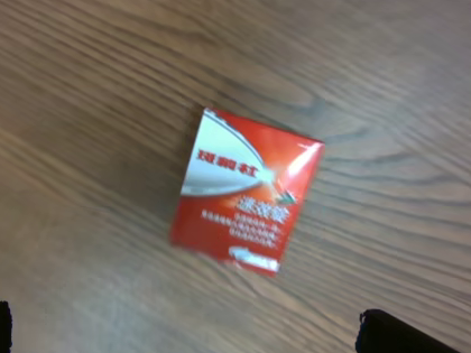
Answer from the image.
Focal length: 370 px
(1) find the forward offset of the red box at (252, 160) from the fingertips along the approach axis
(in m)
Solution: 0.128
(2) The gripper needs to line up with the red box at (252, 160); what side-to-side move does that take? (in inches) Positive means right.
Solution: +1.6
